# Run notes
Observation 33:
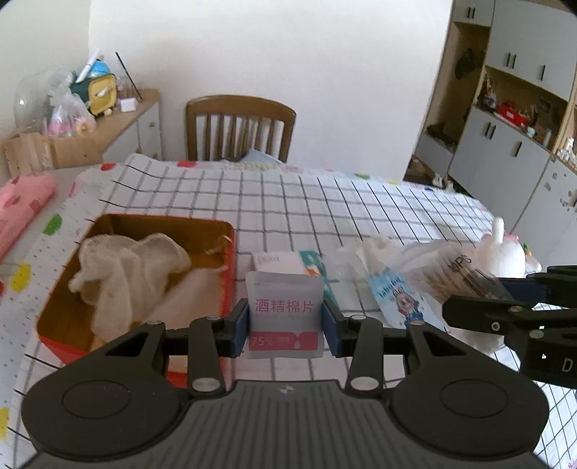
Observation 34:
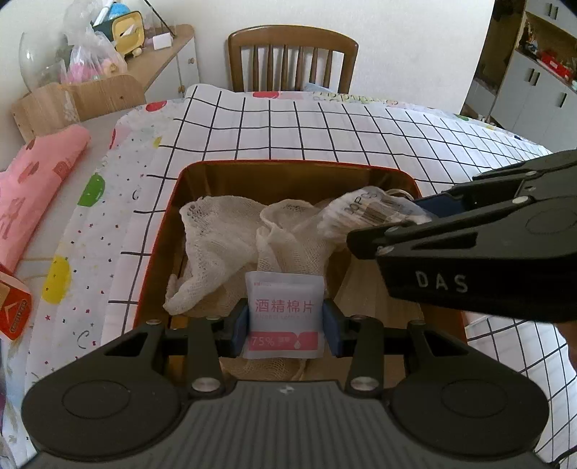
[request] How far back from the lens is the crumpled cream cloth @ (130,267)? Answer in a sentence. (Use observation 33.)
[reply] The camera is 0.247 meters from the crumpled cream cloth @ (130,267).
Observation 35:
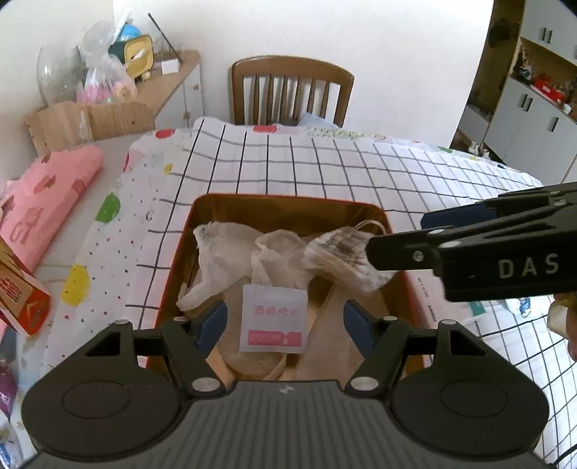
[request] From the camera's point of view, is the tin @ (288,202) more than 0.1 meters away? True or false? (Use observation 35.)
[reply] True
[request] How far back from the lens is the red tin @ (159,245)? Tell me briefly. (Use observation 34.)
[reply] Maybe 0.152 meters.
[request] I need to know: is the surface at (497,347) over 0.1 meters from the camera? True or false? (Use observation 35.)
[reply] True
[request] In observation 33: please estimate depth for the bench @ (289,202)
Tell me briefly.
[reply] 0.468 meters, roughly.
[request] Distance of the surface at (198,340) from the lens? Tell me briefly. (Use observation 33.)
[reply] Estimated at 0.082 meters.
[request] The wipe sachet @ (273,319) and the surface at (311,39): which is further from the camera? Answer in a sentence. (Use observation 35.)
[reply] The surface at (311,39) is the more distant one.
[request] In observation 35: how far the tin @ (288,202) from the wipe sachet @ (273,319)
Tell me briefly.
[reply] 0.112 meters
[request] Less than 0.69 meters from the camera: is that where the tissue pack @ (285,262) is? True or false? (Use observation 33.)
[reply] True
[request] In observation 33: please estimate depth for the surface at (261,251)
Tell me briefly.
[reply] Somewhere near 0.369 meters.
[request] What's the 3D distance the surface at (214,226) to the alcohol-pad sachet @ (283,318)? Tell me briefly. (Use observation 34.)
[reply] Close to 0.070 meters.
